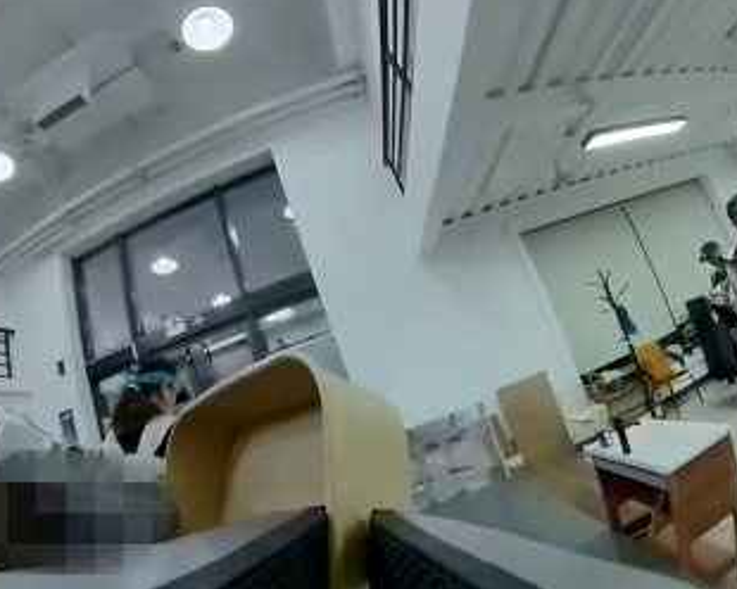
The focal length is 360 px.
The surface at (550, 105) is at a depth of 2.28m.
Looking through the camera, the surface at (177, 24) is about 3.31m away.
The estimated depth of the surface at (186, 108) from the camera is 4.30m.
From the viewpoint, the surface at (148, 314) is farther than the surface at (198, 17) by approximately 1.39m.
